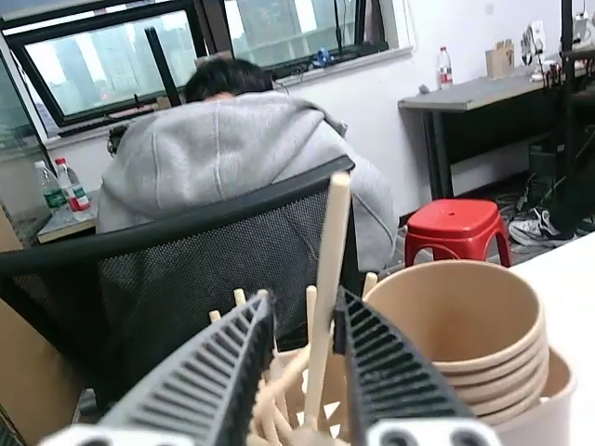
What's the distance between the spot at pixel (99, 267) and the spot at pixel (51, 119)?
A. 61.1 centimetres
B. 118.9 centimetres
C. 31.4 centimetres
B
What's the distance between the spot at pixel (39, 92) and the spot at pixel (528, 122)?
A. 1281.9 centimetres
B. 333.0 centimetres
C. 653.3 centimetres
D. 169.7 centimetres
D
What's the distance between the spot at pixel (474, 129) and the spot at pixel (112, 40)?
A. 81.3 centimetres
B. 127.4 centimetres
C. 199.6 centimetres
B
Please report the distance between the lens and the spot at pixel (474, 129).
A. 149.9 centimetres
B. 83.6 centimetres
A
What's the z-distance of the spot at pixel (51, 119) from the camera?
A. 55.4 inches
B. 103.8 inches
A
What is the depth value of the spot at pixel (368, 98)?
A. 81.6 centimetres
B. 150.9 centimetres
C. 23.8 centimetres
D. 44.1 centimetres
B
